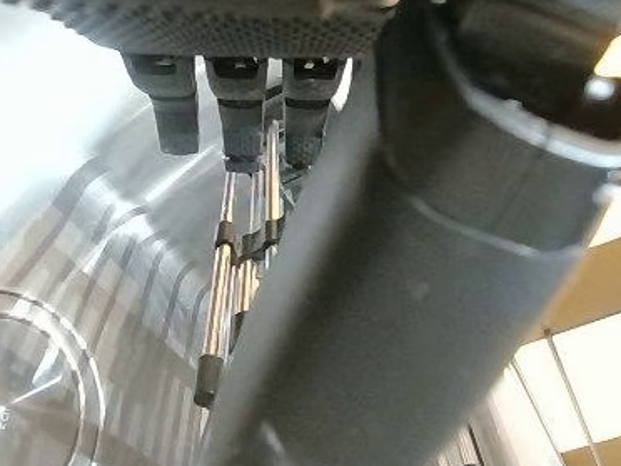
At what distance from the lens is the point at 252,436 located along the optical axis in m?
0.068

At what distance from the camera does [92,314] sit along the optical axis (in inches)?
14.73

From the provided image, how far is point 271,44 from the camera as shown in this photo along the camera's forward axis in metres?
0.073

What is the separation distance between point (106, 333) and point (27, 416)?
3.50 inches

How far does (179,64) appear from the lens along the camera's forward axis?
4.93 inches

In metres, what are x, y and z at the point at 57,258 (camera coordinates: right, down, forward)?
(-0.188, 0.020, 0.368)

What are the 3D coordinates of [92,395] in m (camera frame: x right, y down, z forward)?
(-0.150, 0.112, 0.344)

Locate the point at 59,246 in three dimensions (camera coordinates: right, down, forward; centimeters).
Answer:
(-18.9, 1.1, 37.4)

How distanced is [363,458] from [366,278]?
0.99 inches

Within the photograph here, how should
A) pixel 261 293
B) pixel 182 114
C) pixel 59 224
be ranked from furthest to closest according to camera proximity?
pixel 59 224, pixel 182 114, pixel 261 293

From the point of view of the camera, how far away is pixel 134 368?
0.388m

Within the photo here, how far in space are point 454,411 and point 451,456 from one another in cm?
29.5

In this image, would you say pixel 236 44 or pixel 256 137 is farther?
pixel 256 137

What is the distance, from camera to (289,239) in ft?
0.219

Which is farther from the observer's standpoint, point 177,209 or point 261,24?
point 177,209

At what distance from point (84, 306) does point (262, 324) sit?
346mm

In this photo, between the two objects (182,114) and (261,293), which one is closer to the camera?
(261,293)

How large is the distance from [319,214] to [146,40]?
3.9cm

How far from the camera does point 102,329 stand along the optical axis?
1.233 feet

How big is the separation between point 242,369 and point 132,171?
0.423 m

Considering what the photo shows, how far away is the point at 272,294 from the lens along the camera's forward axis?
0.067 m

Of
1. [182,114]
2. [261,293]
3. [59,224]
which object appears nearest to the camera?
[261,293]

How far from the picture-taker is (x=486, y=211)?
50mm
